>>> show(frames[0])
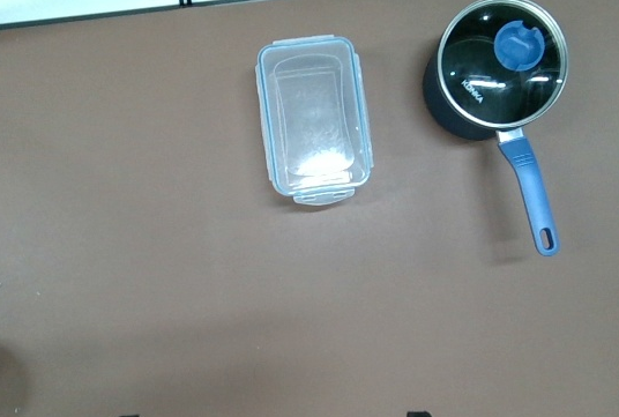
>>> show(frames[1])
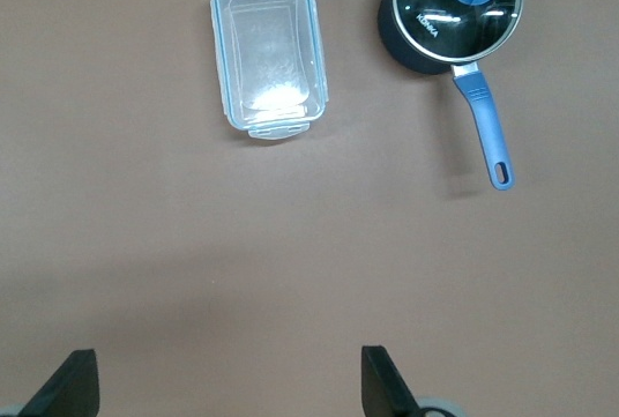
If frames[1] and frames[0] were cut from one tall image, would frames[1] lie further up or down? down
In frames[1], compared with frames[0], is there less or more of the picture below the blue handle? more
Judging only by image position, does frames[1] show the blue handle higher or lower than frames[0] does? higher
